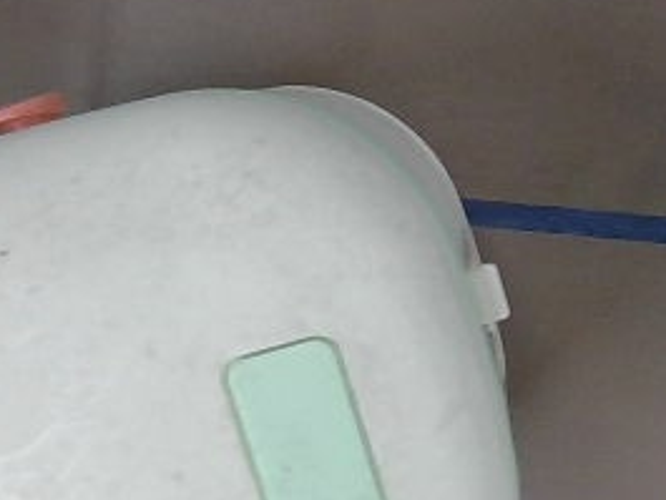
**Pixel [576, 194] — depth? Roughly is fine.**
420 mm

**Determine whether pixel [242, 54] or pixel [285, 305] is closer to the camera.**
pixel [285, 305]

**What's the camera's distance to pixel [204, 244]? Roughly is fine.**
256 mm

